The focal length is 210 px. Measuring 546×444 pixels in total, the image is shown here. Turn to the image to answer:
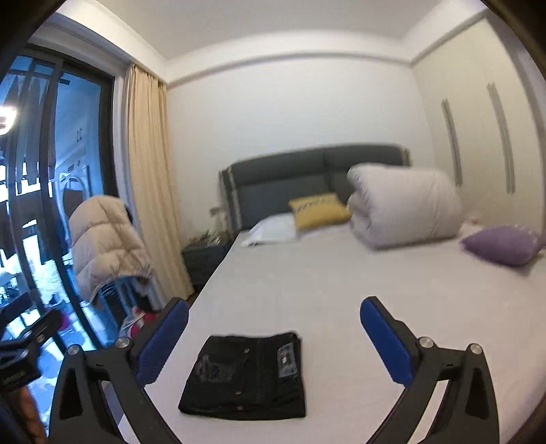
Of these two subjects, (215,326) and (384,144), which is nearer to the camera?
(215,326)

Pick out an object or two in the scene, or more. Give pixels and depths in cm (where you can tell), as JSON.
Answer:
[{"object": "white bed", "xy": [341, 280], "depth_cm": 75.2}, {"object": "purple cushion", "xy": [502, 244]}, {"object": "black pants", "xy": [246, 376], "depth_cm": 34.8}, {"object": "beige puffer jacket", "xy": [102, 246], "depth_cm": 85.4}, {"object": "yellow cushion", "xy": [319, 210], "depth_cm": 148.0}, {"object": "white pillow", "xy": [273, 229], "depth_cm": 154.5}]

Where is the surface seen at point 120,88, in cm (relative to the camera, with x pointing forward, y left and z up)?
(107.4, 127.4, 122.7)

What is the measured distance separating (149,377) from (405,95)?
2.806 metres

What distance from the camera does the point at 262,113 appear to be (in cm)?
175.7

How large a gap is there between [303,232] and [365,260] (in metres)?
0.653

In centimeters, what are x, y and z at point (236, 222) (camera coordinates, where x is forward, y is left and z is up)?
(193.6, 34.1, 12.0)

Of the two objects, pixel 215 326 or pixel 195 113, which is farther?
pixel 195 113

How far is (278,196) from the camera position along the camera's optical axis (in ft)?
6.148

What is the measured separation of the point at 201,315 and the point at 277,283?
32.3cm

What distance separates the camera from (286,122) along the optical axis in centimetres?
178.8

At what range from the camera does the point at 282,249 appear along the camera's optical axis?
4.045ft

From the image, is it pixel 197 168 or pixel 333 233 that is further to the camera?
pixel 197 168

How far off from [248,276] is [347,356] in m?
0.616

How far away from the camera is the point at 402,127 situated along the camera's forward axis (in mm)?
1790

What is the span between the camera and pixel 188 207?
199.9 cm

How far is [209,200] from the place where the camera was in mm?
1989

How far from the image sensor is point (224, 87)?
65.50 inches
